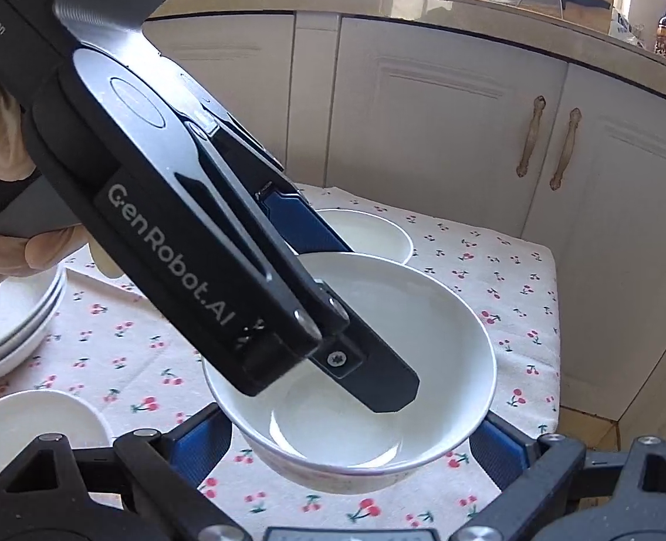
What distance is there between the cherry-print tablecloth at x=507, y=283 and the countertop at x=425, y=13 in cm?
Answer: 44.0 cm.
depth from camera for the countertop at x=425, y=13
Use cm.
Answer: 57.4 cm.
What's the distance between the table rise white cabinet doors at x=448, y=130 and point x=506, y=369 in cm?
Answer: 50.8 cm.
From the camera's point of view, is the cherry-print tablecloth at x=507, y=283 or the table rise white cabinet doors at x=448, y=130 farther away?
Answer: The table rise white cabinet doors.
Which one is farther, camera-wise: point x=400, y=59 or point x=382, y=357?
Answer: Point x=400, y=59.
